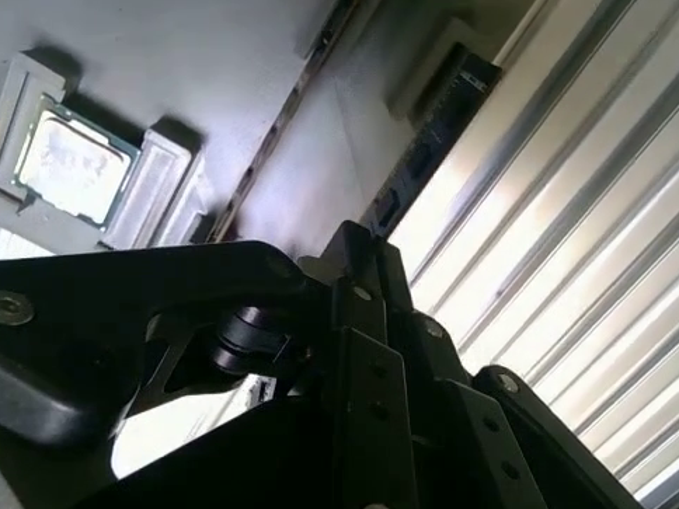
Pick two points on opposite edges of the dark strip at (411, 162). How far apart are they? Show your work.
Actual size ≈ 5.3 cm
Opposite edges: (369, 226), (480, 59)
Size in pixels = √((480 − 369)² + (226 − 59)²) = 201 px
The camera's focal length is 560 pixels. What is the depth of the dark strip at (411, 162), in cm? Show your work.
Distance from the camera = focal length × actual size ÷ size in pixels = 560 × 5.3 ÷ 201 = 14.8 cm
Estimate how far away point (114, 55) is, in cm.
18.8
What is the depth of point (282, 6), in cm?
18.0
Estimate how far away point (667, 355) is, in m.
0.25
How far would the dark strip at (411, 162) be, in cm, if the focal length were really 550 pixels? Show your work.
Distance from the camera = focal length × actual size ÷ size in pixels = 550 × 5.3 ÷ 201 = 14.5 cm
